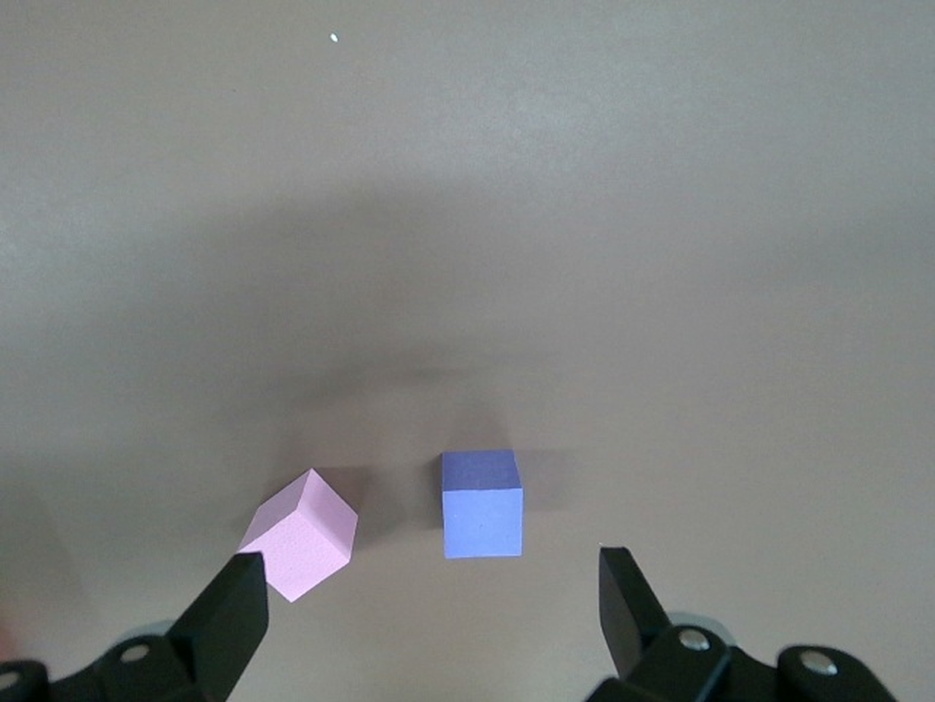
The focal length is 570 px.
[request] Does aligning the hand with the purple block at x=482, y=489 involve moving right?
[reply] Yes.
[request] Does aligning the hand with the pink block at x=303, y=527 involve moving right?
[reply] No.
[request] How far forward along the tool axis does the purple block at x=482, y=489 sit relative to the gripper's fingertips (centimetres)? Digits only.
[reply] 24.8
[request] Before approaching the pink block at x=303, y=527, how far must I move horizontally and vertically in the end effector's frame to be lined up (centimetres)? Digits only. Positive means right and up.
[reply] -11.0, -9.6
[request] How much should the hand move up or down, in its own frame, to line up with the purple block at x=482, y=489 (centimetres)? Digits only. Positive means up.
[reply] -7.0
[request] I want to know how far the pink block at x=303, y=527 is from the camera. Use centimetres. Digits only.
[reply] 41.3
